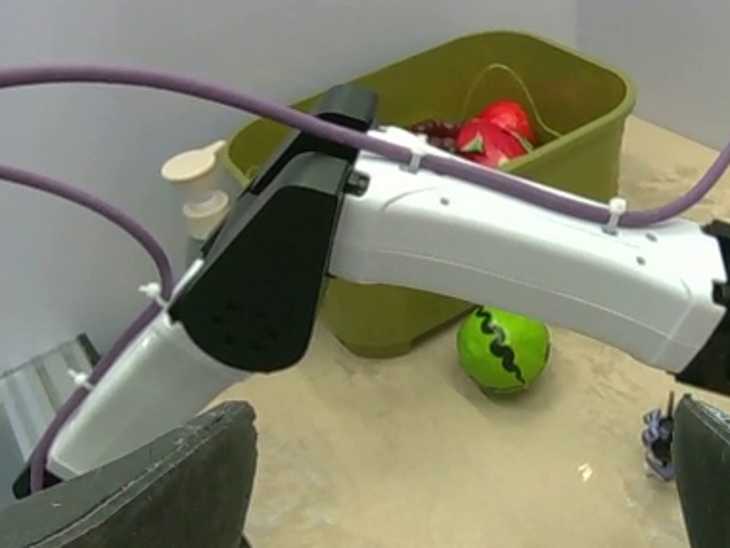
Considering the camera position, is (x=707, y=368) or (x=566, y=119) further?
(x=566, y=119)

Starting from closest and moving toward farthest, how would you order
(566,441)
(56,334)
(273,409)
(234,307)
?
(234,307), (566,441), (273,409), (56,334)

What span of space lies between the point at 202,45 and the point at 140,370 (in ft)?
1.486

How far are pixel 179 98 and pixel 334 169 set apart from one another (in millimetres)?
533

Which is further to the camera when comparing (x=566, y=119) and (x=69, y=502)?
(x=566, y=119)

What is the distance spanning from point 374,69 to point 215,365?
0.527 meters

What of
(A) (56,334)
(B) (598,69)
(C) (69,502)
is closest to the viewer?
(C) (69,502)

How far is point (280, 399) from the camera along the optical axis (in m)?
0.731

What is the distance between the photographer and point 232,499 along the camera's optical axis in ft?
0.449

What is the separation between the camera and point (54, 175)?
2.547 ft

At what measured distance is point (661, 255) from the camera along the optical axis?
328mm

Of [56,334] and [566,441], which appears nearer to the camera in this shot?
[566,441]

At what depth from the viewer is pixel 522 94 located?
900 mm

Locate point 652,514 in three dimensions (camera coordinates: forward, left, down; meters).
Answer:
(0.544, -0.220, 0.184)

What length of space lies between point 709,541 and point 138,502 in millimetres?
89

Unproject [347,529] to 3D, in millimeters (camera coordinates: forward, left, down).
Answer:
(601, 14, 206)

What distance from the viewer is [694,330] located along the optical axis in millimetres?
327

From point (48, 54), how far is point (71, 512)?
717 millimetres

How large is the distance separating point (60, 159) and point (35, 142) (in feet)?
0.090

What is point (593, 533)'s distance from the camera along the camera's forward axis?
54.5 centimetres

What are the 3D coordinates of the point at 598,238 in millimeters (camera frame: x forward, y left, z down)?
(328, -104, -16)

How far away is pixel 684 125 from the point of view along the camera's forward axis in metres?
0.935

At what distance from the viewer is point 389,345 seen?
727mm
